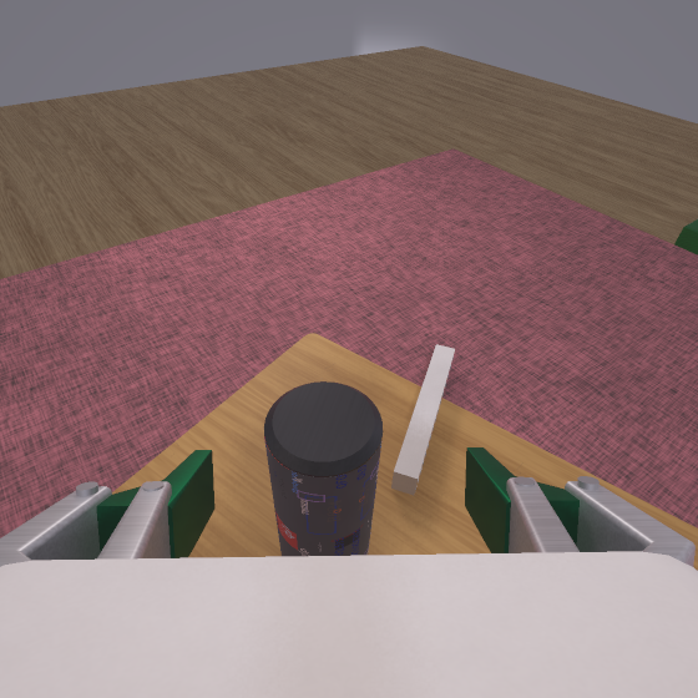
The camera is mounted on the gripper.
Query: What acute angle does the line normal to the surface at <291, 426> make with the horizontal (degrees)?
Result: 90 degrees
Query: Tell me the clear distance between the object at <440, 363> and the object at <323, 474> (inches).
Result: 1.5 inches
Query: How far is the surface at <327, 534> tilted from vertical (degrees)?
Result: 0 degrees
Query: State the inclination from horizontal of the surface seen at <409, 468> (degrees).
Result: 1 degree
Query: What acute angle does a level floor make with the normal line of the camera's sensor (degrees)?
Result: 43 degrees
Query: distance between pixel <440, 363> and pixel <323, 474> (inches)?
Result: 9.0 inches
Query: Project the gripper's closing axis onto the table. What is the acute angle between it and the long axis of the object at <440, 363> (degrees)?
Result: 69 degrees
